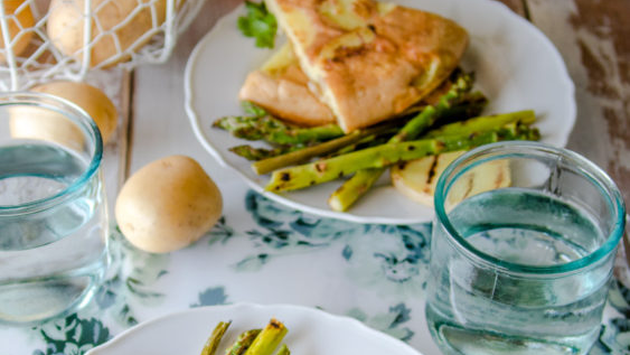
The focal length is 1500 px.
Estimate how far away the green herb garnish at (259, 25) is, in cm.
87.9
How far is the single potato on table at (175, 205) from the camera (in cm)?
77.9
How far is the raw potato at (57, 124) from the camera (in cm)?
79.3
